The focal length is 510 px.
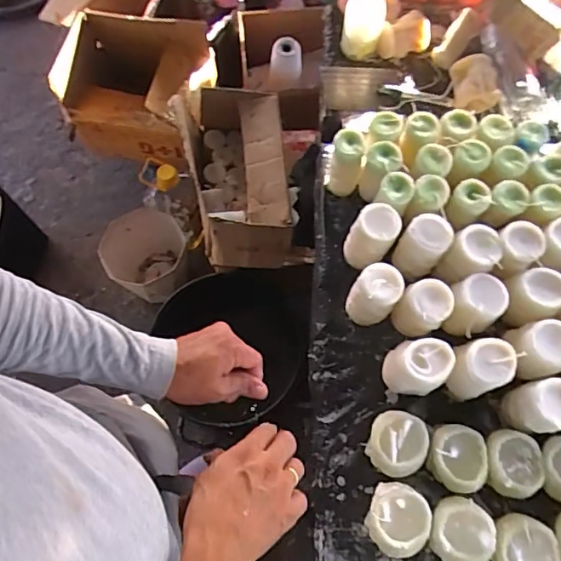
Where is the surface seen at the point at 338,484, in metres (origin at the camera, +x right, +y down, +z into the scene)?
(0.076, 0.268, 0.676)

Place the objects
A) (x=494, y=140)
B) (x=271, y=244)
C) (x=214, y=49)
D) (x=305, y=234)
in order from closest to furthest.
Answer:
(x=494, y=140), (x=271, y=244), (x=305, y=234), (x=214, y=49)

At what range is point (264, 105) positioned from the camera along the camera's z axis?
113.1cm

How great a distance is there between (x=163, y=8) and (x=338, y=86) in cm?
76.6

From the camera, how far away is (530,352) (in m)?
0.66

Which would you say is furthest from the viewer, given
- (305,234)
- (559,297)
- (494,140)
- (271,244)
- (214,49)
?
(214,49)

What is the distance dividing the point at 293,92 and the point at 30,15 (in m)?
0.99

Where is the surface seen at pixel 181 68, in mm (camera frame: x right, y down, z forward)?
(-254, -545, 1295)

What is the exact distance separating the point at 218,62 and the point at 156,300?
26.52 inches

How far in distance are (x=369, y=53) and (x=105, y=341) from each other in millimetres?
712

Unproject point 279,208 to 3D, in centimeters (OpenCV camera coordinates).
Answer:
(-0.2, -15.5, 108.4)

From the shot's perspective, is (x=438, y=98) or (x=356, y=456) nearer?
(x=356, y=456)

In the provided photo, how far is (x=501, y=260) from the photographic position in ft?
2.29

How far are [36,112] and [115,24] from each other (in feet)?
1.69

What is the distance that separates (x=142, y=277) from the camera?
56.56 inches

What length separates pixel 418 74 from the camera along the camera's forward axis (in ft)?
3.01

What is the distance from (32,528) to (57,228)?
1.37 m

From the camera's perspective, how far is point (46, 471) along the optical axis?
0.971 feet

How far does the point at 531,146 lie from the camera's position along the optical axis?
0.74m

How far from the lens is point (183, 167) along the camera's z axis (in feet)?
4.46

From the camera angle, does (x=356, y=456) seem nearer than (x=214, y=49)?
Yes

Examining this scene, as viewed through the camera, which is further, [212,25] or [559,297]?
[212,25]

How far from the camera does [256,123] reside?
113.1 centimetres
